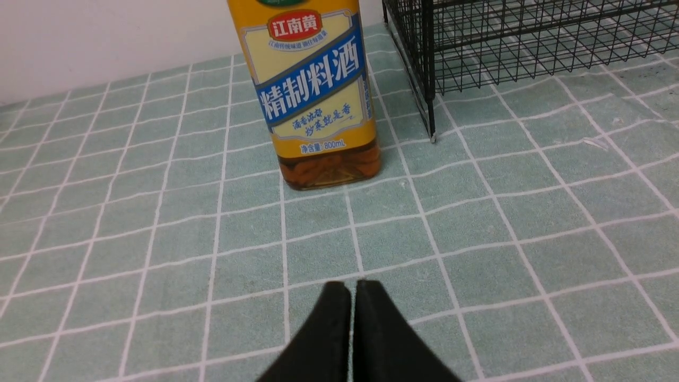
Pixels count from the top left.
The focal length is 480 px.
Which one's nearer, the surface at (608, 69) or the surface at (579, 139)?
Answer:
the surface at (579, 139)
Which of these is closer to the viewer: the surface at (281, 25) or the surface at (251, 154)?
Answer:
the surface at (281, 25)
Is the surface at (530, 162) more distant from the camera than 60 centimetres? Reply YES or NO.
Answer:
NO
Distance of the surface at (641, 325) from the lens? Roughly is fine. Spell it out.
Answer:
twenty-four centimetres
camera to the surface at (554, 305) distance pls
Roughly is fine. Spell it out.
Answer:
twenty-six centimetres
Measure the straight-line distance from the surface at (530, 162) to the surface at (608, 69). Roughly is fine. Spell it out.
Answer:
fifteen centimetres
